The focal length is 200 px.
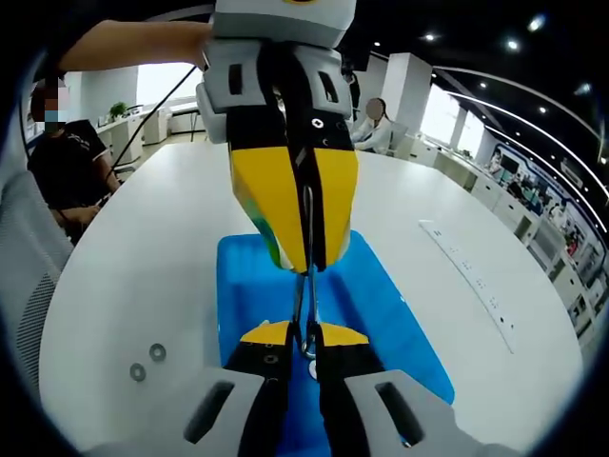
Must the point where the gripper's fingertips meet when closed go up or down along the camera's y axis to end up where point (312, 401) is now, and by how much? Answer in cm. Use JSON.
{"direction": "down", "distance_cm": 5.5}

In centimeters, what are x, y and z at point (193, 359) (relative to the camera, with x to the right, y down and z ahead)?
(-8.4, 9.4, 11.2)

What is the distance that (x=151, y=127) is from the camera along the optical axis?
2559mm

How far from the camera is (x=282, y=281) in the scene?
18.4cm

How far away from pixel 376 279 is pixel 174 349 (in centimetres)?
17.1

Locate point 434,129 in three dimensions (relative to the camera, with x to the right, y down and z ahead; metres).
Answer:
(3.129, -2.536, 3.682)

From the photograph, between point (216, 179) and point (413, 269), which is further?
point (216, 179)

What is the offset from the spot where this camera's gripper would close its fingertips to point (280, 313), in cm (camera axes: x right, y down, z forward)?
(-2.5, 0.6, 3.4)

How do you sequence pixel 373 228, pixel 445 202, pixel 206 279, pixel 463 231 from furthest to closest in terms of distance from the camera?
pixel 445 202
pixel 463 231
pixel 373 228
pixel 206 279

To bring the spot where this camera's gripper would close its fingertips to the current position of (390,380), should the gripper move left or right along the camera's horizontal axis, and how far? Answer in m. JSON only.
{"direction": "right", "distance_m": 0.025}

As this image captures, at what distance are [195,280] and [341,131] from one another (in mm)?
174

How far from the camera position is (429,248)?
27.7 centimetres

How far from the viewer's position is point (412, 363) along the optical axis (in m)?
0.10

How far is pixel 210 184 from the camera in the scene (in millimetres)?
317

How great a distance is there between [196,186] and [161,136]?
4.10 meters

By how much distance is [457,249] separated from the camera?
28.8cm

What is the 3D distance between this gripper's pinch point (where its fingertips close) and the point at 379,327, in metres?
0.06

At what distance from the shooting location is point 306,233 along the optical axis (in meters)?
0.08

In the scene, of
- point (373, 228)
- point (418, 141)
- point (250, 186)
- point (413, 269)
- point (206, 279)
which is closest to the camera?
point (250, 186)

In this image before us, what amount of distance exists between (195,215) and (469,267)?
1.429 ft

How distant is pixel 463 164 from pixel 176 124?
5.31 metres

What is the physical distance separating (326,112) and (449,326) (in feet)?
0.77

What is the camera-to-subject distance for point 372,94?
3.44m

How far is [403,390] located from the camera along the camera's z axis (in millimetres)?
45

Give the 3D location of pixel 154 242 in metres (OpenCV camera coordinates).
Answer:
(-0.180, 0.011, 0.191)

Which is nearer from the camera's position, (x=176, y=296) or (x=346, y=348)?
(x=346, y=348)

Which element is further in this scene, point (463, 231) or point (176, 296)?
point (463, 231)
